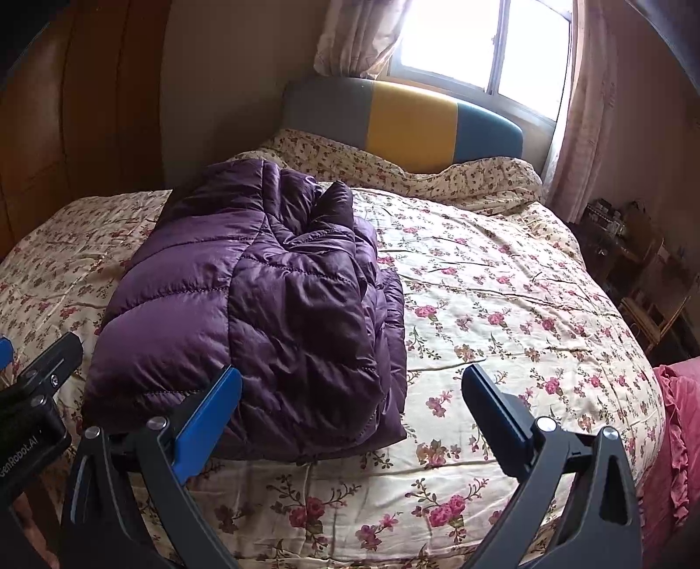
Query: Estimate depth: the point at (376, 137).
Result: 0.984 metres
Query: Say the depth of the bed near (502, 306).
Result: 0.340 metres
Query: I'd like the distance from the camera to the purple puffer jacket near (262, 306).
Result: 0.141 metres
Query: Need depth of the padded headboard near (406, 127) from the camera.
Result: 0.962 metres
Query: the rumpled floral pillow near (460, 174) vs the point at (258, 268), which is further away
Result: the rumpled floral pillow near (460, 174)
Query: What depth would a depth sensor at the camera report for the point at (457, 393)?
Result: 0.224 metres
